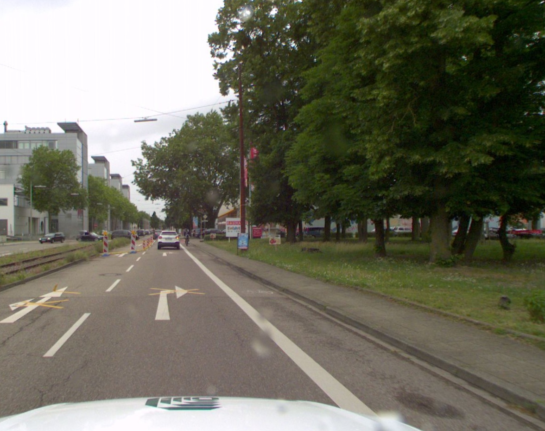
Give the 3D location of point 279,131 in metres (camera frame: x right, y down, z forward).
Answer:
(0.23, -7.42, 41.69)

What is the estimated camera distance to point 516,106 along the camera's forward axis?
22604 mm

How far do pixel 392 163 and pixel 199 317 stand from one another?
44.1 ft

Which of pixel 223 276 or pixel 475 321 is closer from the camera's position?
pixel 475 321

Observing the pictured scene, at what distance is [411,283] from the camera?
11866 mm

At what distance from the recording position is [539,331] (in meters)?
6.52

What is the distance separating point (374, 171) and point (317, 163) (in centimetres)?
424

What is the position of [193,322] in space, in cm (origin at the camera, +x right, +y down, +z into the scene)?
(-140, 180, 755)

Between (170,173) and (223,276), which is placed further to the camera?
(170,173)

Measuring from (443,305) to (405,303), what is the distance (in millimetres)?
653

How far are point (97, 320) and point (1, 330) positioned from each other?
1.59 m

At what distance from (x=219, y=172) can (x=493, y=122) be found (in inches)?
2105

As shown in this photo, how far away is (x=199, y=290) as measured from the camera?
462 inches

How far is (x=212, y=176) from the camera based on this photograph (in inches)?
2724

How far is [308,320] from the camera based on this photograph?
813cm

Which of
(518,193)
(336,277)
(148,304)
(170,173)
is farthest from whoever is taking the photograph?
(170,173)

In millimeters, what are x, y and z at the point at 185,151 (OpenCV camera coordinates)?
(-14151, -9909, 70035)

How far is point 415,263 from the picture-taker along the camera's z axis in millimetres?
20582

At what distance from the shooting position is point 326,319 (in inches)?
326

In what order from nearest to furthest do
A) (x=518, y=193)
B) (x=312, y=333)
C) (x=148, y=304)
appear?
(x=312, y=333) < (x=148, y=304) < (x=518, y=193)

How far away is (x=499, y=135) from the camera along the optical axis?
15838 millimetres

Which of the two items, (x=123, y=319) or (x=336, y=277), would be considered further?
(x=336, y=277)

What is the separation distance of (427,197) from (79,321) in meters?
14.0
